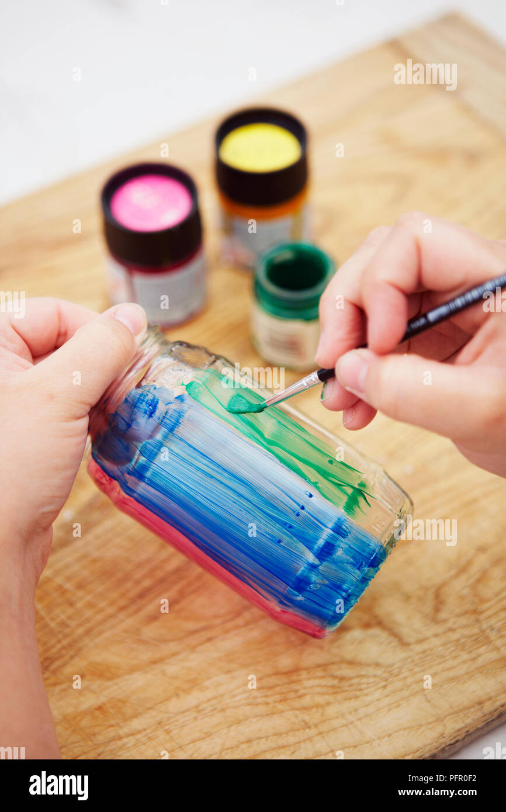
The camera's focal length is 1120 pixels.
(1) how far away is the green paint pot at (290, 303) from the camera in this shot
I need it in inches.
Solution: 18.1
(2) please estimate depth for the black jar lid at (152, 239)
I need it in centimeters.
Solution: 46.1
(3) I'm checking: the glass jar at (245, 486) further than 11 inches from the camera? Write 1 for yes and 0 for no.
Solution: 1
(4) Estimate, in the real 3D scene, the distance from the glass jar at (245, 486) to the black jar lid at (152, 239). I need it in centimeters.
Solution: 13.0
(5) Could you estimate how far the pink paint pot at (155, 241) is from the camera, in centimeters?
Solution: 46.2
